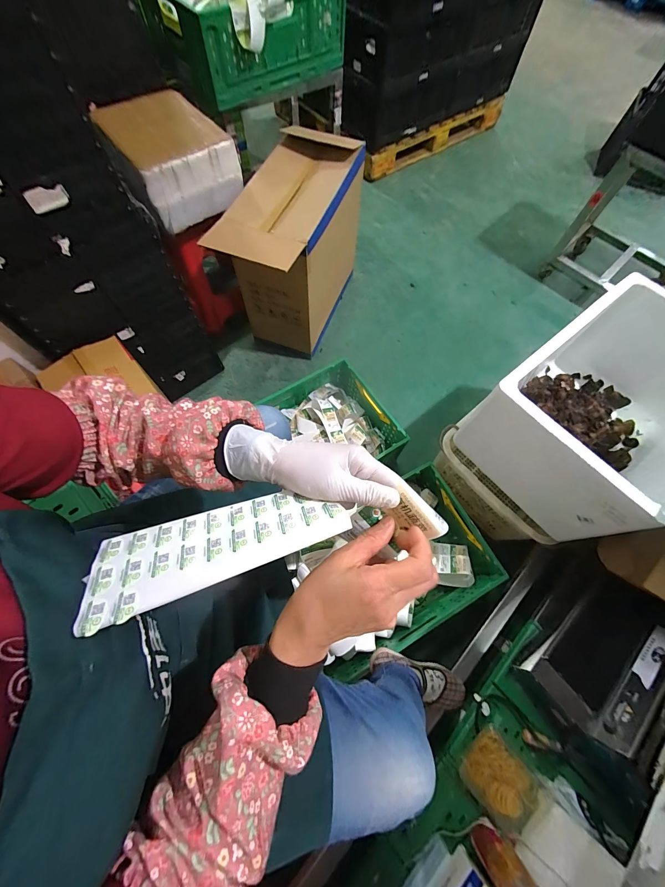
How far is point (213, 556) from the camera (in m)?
0.248
